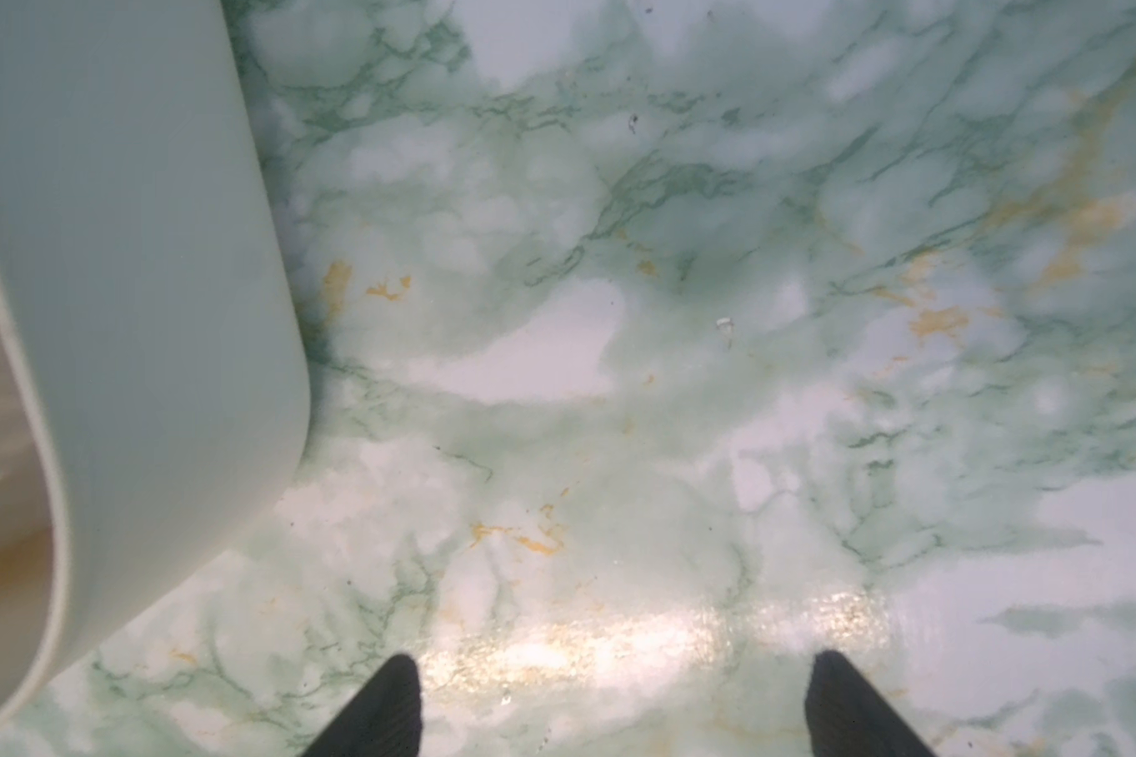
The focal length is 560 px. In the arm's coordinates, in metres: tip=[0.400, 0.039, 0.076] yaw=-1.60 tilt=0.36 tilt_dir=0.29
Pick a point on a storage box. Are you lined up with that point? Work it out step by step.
Storage box: at (115, 224)
Where the gripper would land: (629, 527)
Error right in the image ≈ -0.089 m
Error up in the image ≈ 0.073 m
Image right, in the arm's axes = (cos(yaw), sin(yaw)) = (cos(-1.60), sin(-1.60)) = (-0.029, -1.000)
Image up, in the arm's axes = (-sin(yaw), cos(yaw)) = (1.000, -0.029)
Move = error right × image right + error up × image up = -0.089 × (-0.029, -1.000) + 0.073 × (1.000, -0.029) = (0.076, 0.087) m
New position = tip + move = (0.400, 0.039) + (0.076, 0.087) = (0.476, 0.126) m
Length of the move = √(0.076² + 0.087²) = 0.116 m
Lined up (within 0.02 m)? 0.116 ≥ 0.02, so no
